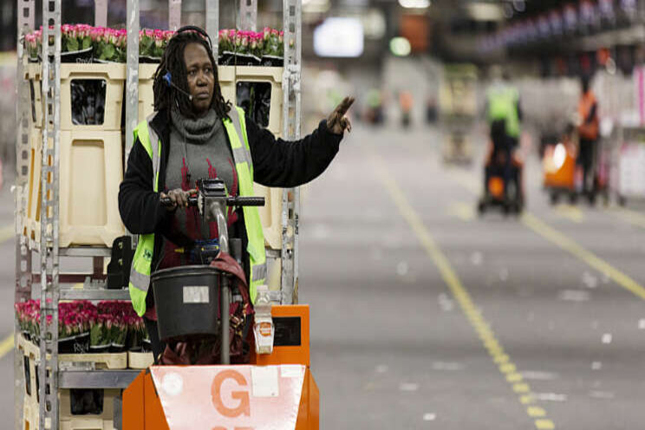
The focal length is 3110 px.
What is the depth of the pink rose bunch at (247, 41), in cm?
1470.3
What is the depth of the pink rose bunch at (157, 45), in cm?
1450.0
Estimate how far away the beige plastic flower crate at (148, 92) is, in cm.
1447.7
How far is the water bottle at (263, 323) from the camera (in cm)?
1248.4
